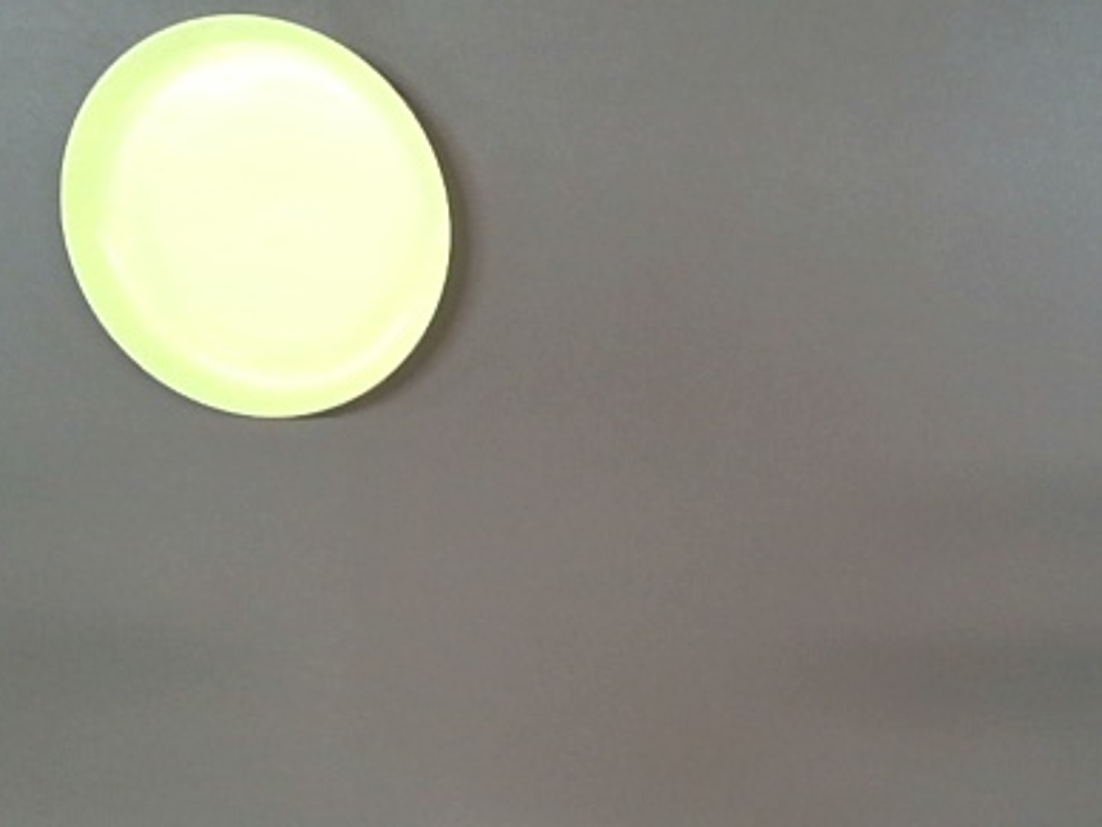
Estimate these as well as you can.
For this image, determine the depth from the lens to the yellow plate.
About 533 mm.
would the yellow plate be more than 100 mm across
Yep.
